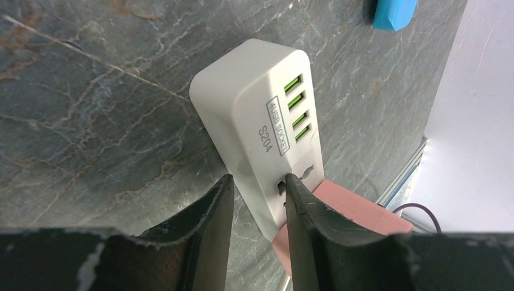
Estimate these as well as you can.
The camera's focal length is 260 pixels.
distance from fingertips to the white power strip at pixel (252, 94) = 6.1 cm
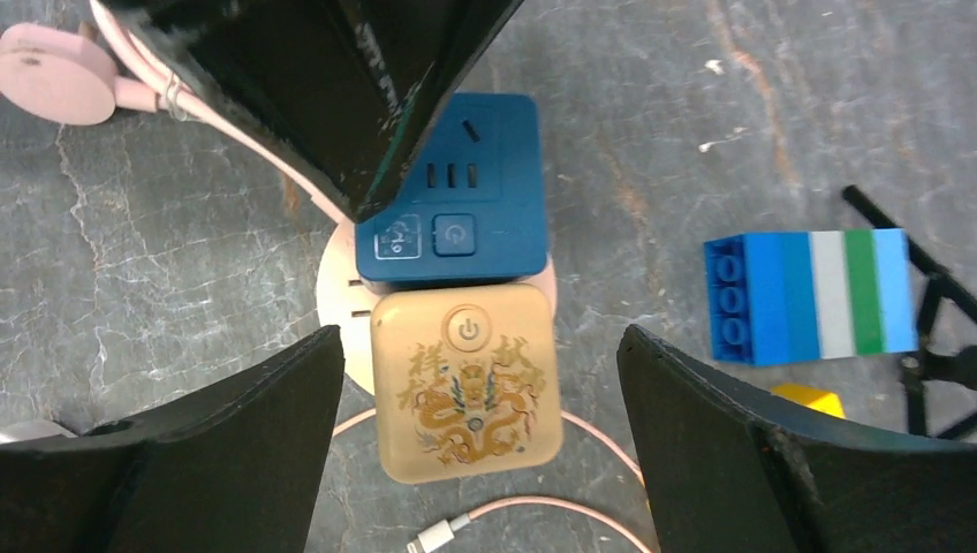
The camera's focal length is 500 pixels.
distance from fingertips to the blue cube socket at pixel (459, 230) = 3.2 cm
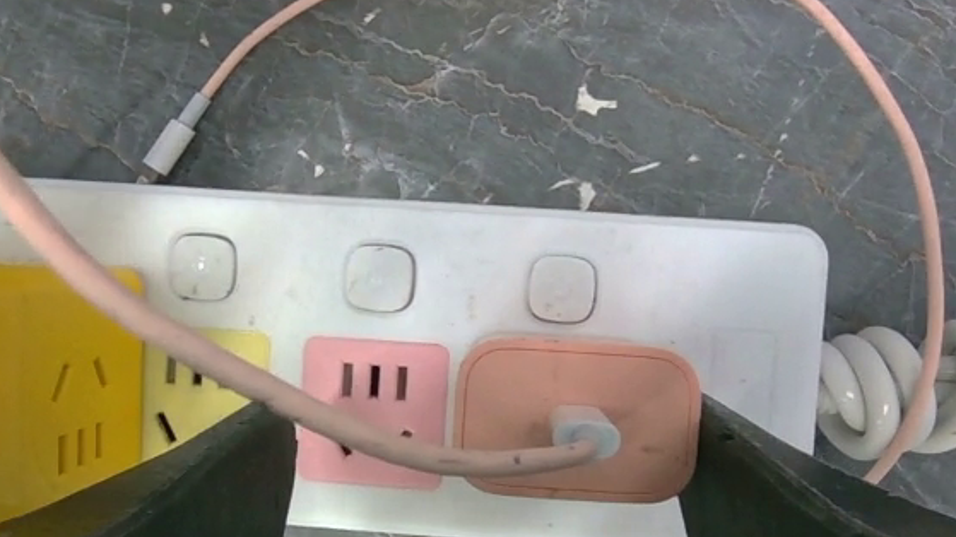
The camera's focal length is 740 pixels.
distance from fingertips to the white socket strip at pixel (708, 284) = 5.9 cm
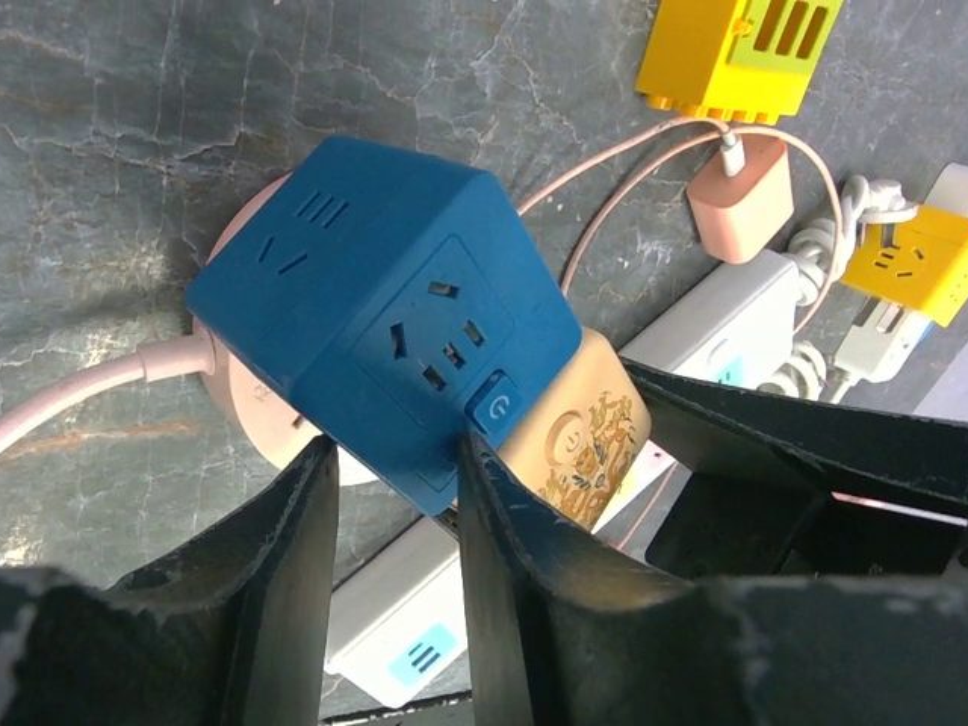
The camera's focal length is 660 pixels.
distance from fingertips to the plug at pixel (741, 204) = 22.1 cm
